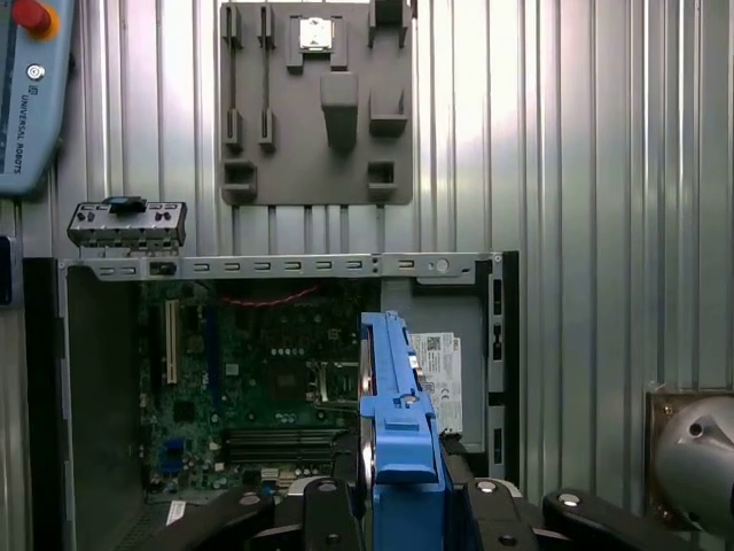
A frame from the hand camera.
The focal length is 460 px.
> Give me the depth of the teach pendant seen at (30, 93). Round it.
45 centimeters
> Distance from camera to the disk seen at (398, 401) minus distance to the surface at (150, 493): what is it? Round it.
-32 centimeters
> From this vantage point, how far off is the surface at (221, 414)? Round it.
48 centimeters
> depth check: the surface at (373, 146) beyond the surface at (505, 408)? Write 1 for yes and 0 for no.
1
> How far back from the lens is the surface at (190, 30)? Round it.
49 centimeters
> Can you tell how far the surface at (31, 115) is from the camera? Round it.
45 centimeters
